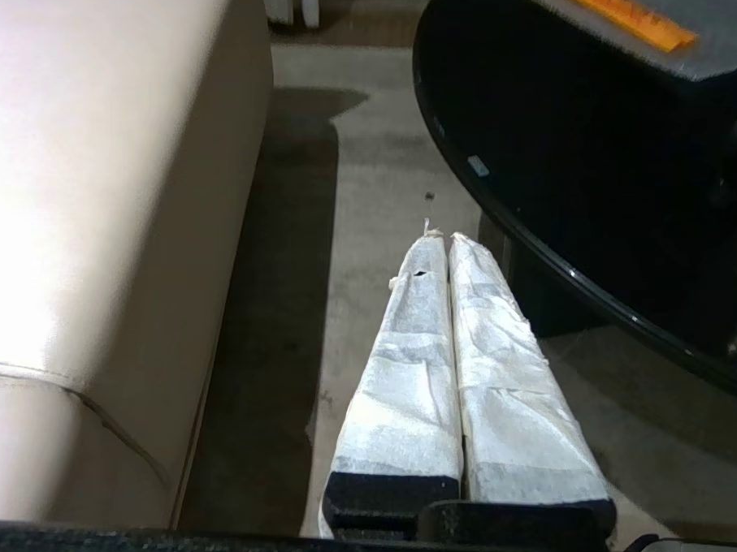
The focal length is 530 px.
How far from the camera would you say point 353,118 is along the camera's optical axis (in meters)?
1.21

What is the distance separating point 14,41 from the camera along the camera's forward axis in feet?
1.90

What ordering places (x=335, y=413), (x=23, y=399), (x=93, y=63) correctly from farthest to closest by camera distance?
(x=335, y=413), (x=93, y=63), (x=23, y=399)

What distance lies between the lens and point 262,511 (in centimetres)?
68.5

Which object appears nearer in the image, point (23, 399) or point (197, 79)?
point (23, 399)

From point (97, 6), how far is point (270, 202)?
1.534 ft

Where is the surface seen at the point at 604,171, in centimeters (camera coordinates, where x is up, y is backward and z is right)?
(9.3, -45.7, 21.1)

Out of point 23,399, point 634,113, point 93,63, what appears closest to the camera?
point 23,399

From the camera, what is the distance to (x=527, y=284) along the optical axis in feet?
2.30

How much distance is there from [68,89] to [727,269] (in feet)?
2.00

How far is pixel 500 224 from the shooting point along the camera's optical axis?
0.42 meters

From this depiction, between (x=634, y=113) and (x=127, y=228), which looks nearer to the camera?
(x=127, y=228)

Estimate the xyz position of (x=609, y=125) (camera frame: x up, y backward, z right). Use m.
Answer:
(0.147, -0.501, 0.236)

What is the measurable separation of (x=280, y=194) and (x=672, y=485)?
2.712 feet

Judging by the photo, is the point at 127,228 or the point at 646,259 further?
the point at 127,228

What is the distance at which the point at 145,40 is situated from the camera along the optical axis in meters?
0.58

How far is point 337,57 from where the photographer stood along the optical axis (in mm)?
1371

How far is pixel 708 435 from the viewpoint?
29.07 inches

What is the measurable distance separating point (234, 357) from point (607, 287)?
60.7 cm

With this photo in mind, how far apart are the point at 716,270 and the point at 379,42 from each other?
48.49 inches

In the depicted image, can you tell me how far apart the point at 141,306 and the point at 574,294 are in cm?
33.8

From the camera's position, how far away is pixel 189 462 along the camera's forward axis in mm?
562

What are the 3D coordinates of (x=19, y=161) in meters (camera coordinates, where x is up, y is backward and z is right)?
(0.099, -0.464, -0.299)
